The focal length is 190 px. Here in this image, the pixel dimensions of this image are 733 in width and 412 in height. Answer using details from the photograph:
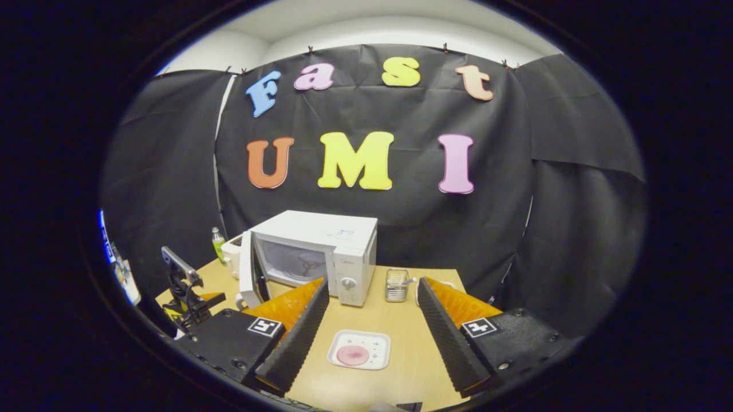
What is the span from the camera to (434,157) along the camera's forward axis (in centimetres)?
74.6

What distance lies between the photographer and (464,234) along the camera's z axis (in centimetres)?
79.7

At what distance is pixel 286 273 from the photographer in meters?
0.618

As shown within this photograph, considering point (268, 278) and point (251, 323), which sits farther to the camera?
point (268, 278)

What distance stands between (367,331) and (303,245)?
0.348 meters

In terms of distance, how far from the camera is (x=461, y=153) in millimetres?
707

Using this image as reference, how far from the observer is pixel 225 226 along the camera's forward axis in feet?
3.408

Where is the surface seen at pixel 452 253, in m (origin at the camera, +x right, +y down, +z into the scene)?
(0.426, 0.246, 0.834)

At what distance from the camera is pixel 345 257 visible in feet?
1.517

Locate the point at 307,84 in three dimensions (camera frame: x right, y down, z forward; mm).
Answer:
(-316, -756, 713)

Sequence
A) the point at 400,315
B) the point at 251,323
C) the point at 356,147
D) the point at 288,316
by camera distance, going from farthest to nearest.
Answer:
the point at 356,147, the point at 400,315, the point at 288,316, the point at 251,323

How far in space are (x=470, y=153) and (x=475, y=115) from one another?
0.225 m

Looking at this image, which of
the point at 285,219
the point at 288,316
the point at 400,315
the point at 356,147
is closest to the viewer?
the point at 288,316

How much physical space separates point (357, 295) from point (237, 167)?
1059 mm

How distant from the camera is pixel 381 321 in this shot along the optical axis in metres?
0.463

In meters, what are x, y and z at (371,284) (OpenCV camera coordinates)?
(0.015, 0.323, 0.655)

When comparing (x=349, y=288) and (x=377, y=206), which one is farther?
(x=377, y=206)

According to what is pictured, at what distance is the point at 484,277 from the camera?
82.8cm

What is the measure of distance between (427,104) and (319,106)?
0.523 meters

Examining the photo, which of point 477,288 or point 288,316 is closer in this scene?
point 288,316

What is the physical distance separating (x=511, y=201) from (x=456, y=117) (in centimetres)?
52.8

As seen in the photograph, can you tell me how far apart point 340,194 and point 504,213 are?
2.692 feet

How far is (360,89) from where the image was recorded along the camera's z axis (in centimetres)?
72.5
